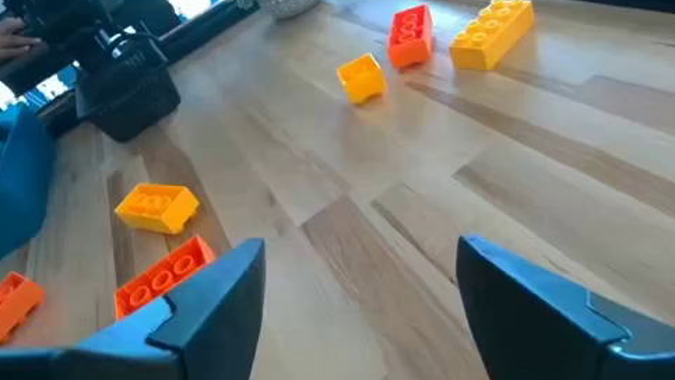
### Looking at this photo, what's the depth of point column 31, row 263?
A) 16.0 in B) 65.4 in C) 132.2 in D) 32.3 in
A

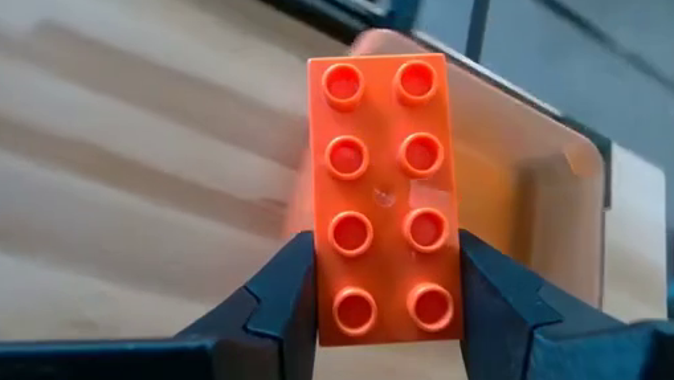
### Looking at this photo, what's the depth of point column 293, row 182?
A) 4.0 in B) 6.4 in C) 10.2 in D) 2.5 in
C

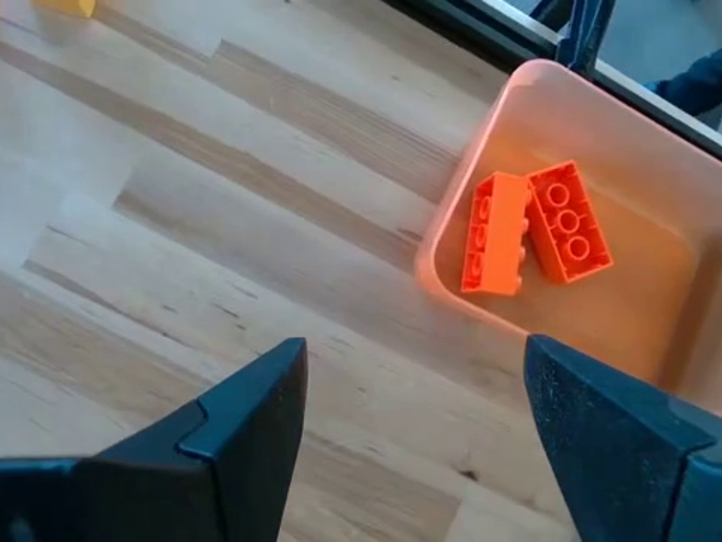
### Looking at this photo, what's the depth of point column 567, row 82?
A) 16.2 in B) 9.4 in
B

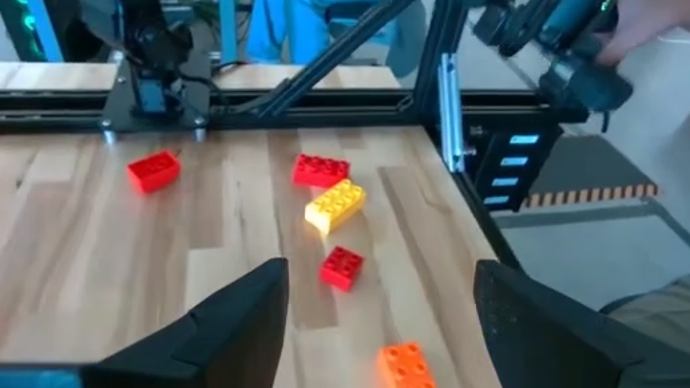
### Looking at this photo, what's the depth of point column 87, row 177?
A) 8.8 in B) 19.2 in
B

